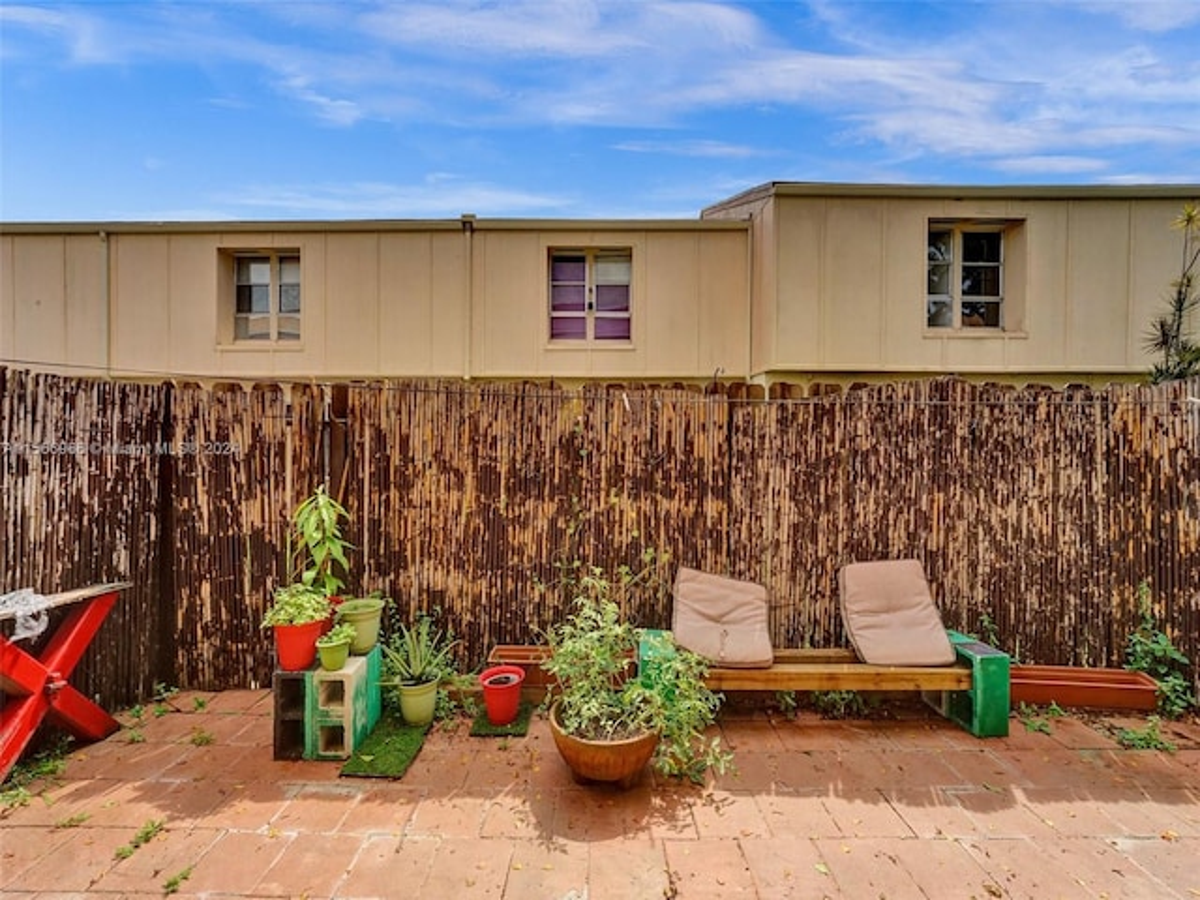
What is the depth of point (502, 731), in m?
3.22
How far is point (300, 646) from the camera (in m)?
2.96
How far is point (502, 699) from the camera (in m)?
3.25
